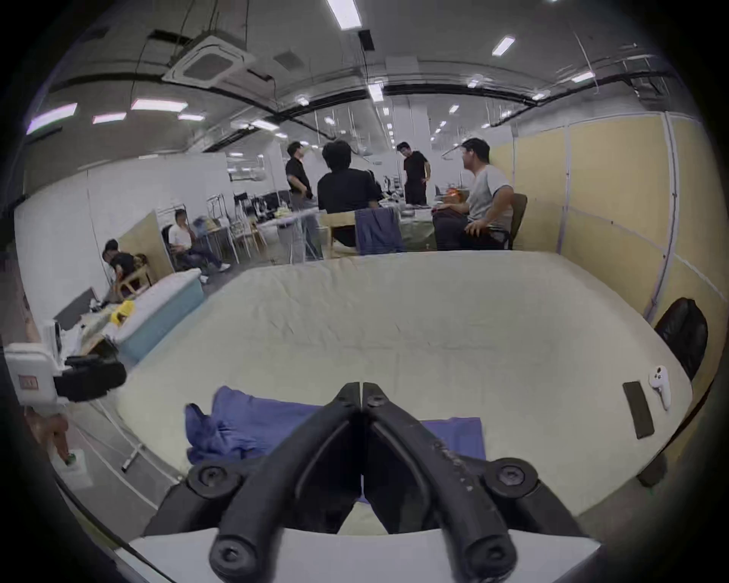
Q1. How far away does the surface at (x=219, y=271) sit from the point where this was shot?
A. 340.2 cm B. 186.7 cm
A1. A

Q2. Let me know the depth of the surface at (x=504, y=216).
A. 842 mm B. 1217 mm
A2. B

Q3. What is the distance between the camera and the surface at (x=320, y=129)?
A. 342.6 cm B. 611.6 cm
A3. B

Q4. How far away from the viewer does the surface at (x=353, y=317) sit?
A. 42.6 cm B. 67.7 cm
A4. B

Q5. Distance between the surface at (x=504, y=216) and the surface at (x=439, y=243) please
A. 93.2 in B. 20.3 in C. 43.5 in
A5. B

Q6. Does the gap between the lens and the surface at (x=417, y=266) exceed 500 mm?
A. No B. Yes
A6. B

